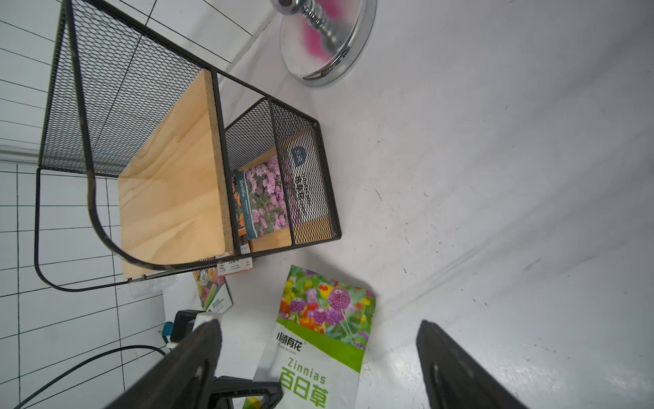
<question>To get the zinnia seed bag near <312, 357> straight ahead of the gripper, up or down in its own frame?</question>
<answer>Down</answer>
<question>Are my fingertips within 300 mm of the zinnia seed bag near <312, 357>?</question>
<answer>Yes</answer>
